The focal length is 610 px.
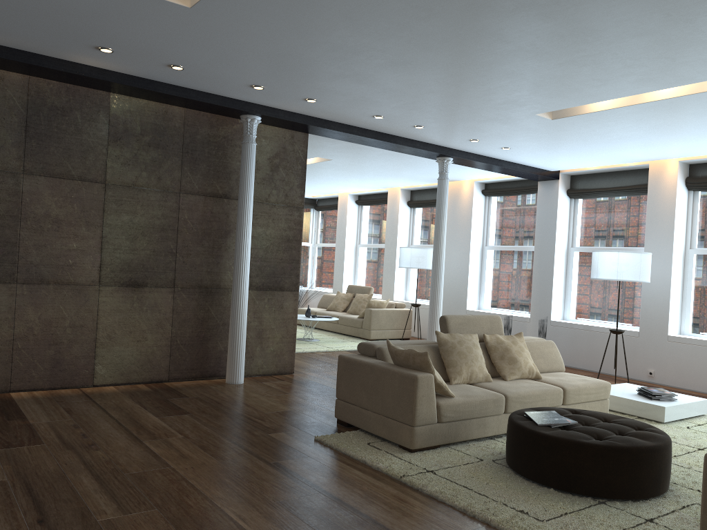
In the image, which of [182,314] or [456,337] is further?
[182,314]

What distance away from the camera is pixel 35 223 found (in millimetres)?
5662

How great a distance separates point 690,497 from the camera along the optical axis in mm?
3840

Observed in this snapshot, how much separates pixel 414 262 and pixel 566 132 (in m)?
4.11

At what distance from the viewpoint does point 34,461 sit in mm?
3846

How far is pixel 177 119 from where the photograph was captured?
21.0 feet

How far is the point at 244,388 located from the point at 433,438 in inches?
99.4

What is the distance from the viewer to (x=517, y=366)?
18.4 feet

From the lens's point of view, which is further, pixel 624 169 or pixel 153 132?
pixel 624 169

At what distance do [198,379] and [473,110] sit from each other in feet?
13.4

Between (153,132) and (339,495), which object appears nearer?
(339,495)

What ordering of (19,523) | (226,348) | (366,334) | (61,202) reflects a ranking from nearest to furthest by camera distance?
(19,523) → (61,202) → (226,348) → (366,334)

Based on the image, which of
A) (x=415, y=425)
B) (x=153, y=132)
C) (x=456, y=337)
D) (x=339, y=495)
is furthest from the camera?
(x=153, y=132)

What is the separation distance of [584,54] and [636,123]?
7.36ft

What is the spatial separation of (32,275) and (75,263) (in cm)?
38

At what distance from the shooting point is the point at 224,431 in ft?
15.6

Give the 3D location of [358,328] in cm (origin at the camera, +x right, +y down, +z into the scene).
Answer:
(9, 117, 1120)

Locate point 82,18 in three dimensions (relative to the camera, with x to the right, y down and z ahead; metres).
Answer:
(-1.94, -1.76, 4.37)

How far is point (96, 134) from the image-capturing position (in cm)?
595

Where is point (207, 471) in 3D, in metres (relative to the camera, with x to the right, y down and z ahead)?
(-0.92, 1.30, 3.85)

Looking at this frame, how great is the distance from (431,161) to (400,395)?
5428 mm

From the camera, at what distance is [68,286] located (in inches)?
230

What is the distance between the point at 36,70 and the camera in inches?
211
